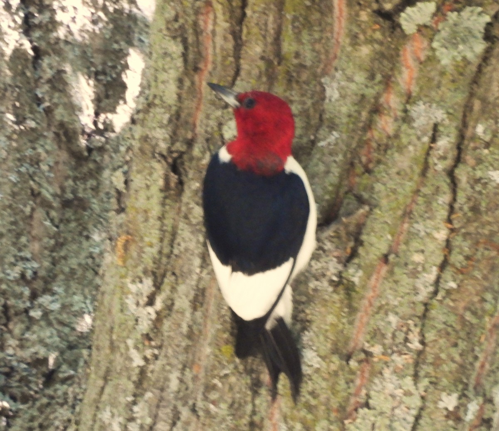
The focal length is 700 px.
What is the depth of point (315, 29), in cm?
41.8
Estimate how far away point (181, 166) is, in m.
0.444
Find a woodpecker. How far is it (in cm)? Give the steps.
Position in the image: (260, 227)
Endpoints: (252, 92), (272, 397)
Apparent size = √((272 − 252)² + (397 − 92)²) = 306 px
Real size ≈ 18.8 cm
Distance from the camera = focal length × real size / apparent size = 700 × 18.8 / 306 = 43.0 cm
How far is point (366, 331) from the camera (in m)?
0.411
